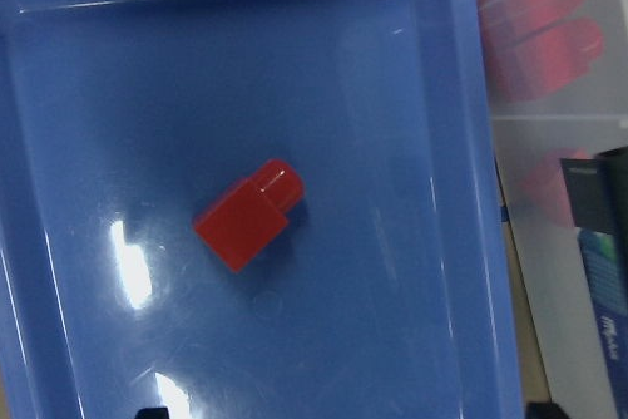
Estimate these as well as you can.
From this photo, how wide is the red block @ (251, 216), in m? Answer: 0.032 m
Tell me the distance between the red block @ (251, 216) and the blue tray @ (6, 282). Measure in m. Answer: 0.113 m
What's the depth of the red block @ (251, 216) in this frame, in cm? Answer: 28.1 cm
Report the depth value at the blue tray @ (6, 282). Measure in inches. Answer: 10.1 in
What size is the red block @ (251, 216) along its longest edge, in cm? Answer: 5.8 cm
